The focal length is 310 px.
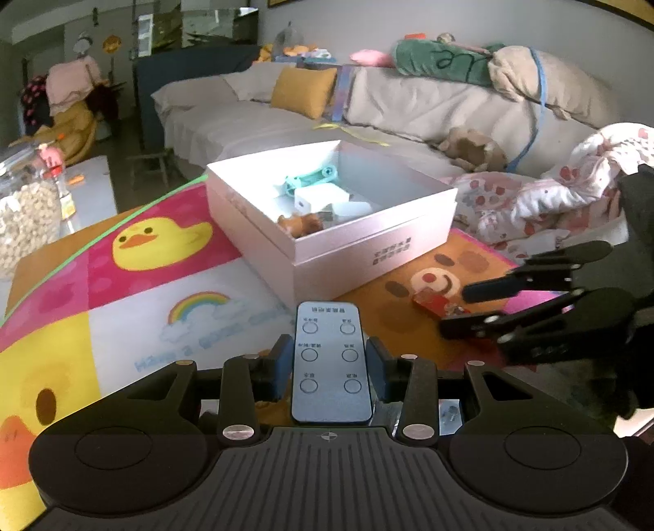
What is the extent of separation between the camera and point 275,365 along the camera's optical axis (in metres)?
0.097

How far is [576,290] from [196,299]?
286 millimetres

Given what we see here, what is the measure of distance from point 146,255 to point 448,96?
1053mm

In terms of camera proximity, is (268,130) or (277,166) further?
(268,130)

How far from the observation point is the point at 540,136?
27.73 inches

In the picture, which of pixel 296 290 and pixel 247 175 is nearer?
pixel 296 290

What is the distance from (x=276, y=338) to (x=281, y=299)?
0.038 meters

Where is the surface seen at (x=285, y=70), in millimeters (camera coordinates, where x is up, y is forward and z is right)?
(1054, 1364, -229)

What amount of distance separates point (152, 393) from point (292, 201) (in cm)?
33.7

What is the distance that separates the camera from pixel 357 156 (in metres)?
0.393

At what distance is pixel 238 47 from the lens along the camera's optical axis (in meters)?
1.845

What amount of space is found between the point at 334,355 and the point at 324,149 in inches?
13.43

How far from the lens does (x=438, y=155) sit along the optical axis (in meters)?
0.867

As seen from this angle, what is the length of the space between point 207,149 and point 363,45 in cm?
100.0

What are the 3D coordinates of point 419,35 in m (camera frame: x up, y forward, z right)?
(1.041, 1.017, 0.406)

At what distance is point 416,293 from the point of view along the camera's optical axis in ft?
0.861

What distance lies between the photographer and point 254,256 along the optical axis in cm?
26.2

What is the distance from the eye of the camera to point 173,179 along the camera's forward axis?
5.526ft

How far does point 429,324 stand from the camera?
0.770 feet

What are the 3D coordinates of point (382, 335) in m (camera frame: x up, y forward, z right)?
(-0.050, 0.224, 0.041)

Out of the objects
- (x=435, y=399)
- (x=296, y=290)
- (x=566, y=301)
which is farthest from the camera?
(x=296, y=290)

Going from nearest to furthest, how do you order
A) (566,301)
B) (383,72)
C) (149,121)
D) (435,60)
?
(566,301), (435,60), (383,72), (149,121)

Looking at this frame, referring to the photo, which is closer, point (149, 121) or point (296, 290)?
point (296, 290)
